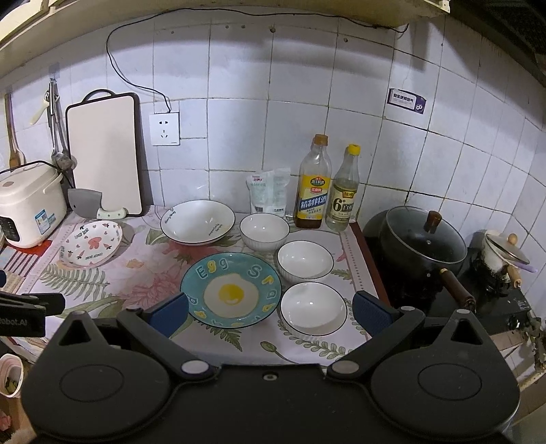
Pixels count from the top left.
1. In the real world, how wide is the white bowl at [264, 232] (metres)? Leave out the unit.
0.117
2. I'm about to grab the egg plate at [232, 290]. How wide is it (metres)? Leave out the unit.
0.201
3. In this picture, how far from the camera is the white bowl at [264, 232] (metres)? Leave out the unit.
0.651
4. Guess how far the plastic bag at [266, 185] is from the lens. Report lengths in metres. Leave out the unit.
0.682
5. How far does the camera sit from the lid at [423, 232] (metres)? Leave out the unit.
0.559
